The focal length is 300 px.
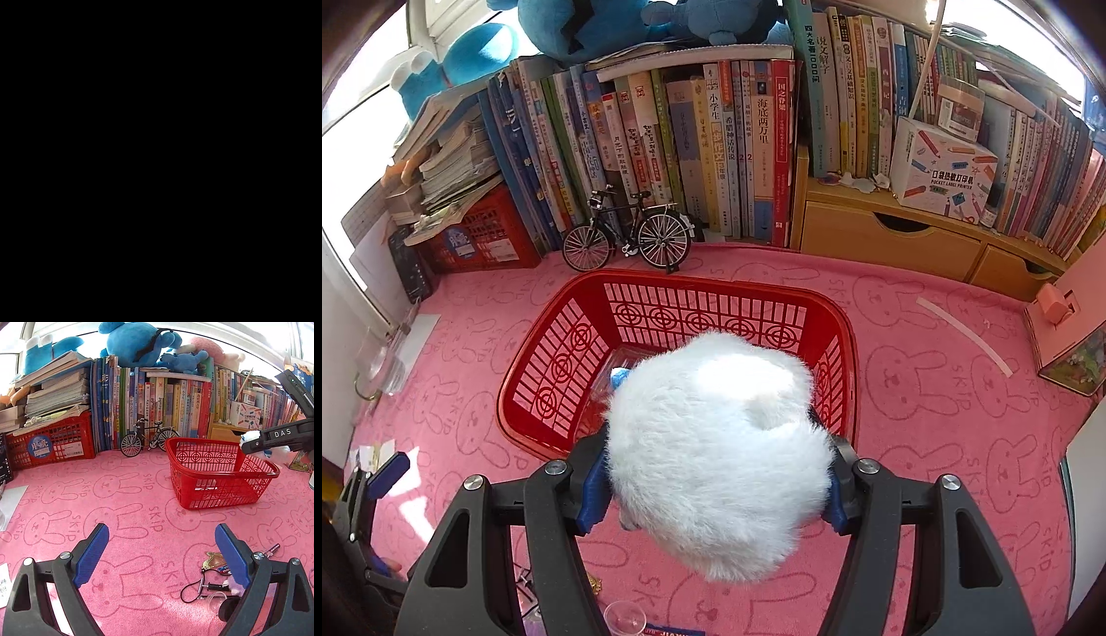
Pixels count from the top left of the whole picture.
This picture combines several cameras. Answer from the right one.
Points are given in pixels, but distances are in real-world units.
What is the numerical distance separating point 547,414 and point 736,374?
18.1 cm

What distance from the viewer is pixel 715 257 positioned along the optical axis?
1.162 feet

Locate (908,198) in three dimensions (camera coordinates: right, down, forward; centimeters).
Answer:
(21.0, -14.1, 25.2)

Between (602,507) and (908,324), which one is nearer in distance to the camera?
(602,507)

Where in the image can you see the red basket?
[558,343]

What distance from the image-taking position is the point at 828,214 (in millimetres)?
286

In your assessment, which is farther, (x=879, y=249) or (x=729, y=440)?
(x=879, y=249)

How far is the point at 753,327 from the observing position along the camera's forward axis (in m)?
0.228

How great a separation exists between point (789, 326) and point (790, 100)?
20.4 centimetres

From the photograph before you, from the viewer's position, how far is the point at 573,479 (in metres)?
0.072

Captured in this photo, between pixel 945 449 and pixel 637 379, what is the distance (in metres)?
0.260

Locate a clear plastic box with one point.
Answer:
[622,367]

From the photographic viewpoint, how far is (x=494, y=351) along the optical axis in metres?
0.296

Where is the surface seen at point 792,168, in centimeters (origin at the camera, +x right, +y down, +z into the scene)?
(8.1, -16.4, 26.7)

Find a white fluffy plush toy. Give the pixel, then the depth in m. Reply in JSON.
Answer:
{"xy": [719, 450], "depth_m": 0.074}

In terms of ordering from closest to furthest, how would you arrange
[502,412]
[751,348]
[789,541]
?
1. [789,541]
2. [751,348]
3. [502,412]

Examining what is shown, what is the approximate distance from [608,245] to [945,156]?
0.404 m

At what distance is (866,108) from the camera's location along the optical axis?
0.763 feet

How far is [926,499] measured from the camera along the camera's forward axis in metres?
0.061

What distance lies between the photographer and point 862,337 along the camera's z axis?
0.883 ft
